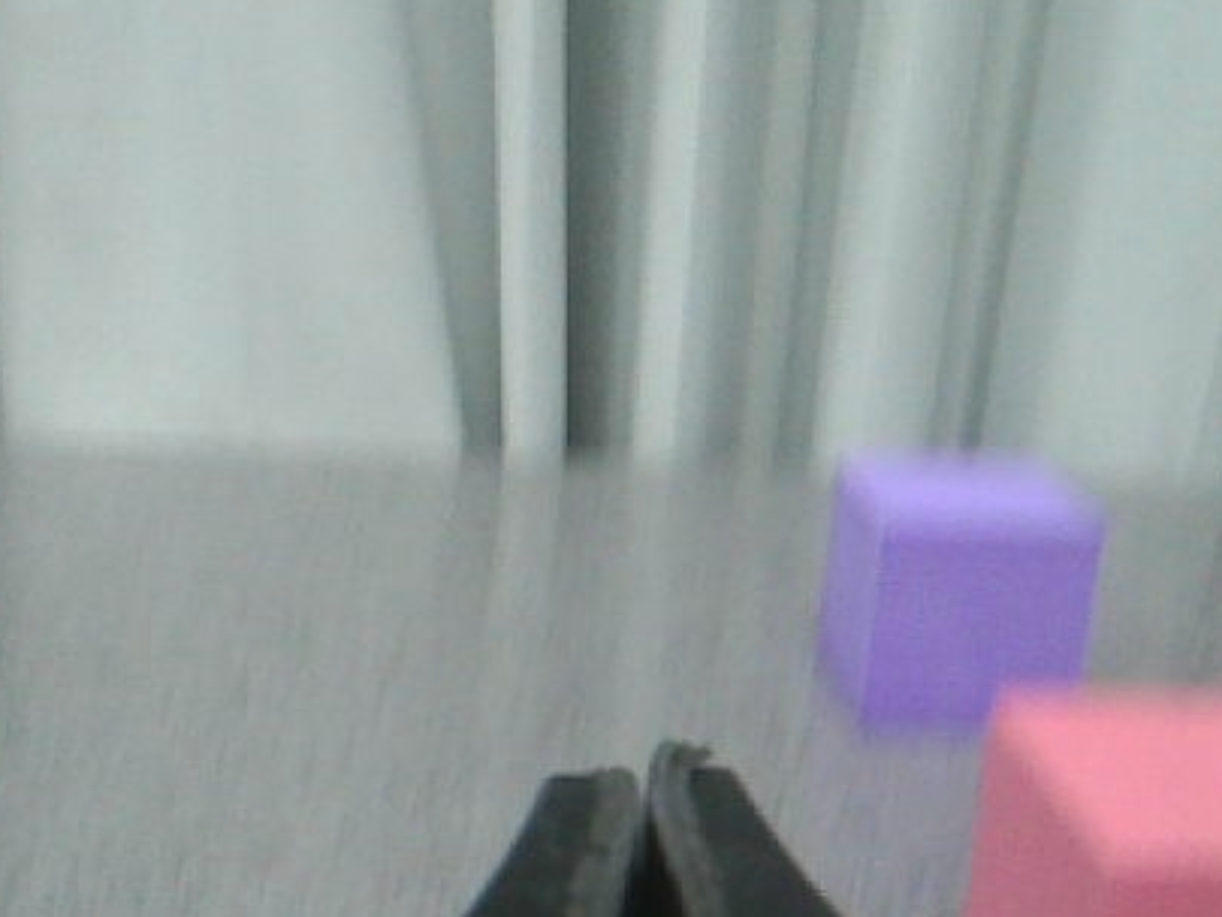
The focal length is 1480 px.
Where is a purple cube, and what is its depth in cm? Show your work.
Pixel: (957, 592)
Endpoints: (826, 585), (1094, 599)
Apparent size = √((1094 - 826)² + (599 - 585)²) = 268 px
Actual size ≈ 7.7 cm
Depth = focal length × actual size / apparent size = 1480 × 7.7 / 268 = 42.5 cm
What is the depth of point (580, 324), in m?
0.677
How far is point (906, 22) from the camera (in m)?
0.626
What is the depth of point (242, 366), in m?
0.643
